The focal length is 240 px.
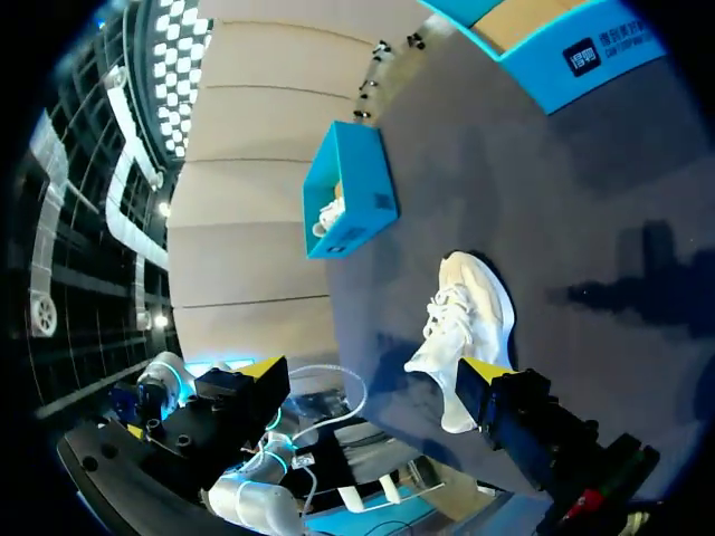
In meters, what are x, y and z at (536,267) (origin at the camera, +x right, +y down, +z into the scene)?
(0.232, -0.011, 0.276)

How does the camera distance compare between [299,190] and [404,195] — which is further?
[299,190]

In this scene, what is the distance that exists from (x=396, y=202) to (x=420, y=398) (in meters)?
0.49

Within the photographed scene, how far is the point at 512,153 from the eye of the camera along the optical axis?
0.925 feet

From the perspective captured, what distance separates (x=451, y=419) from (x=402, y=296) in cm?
32.5

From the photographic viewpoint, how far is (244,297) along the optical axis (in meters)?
1.76

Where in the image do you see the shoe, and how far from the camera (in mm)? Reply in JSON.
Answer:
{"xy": [470, 317], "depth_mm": 307}

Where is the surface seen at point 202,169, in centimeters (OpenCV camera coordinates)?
(-161.3, -100.2, 162.8)

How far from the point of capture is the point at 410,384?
0.56 meters

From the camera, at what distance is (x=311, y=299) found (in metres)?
2.07

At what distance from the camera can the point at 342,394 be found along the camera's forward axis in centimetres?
216.8

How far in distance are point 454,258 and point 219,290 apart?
191.5cm

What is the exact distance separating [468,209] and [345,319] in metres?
0.66

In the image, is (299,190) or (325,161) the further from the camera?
(299,190)

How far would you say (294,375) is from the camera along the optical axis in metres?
1.98

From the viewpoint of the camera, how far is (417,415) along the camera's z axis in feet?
1.74

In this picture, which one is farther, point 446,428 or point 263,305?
point 263,305

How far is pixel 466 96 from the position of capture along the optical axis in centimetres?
32.9
